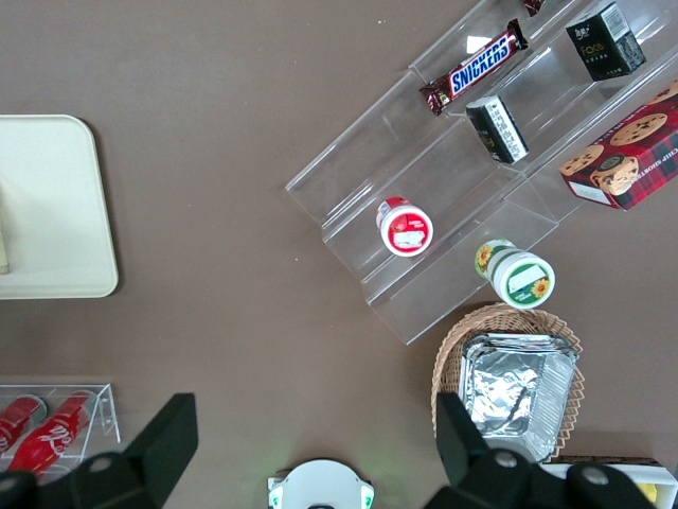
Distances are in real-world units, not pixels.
Pixel 399,347 lies at a distance from pixel 214,310 of about 29.7 centimeters.
Measured from the camera, pixel 399,347 is 67.5 centimeters away.
The segment joining pixel 617,235 and pixel 146,124 has a length of 68.7 centimeters.
The real-world distance between pixel 384,285 and pixel 424,62 is approximately 30.0 centimeters.
In camera coordinates, pixel 617,235 has a depth of 63.1 centimeters.
The estimated depth of pixel 493,322 from the camera is 65.3 centimeters.
Pixel 384,285 appears at a camera distance of 59.6 centimeters.
In camera coordinates, pixel 424,62 has a depth of 54.0 centimeters.
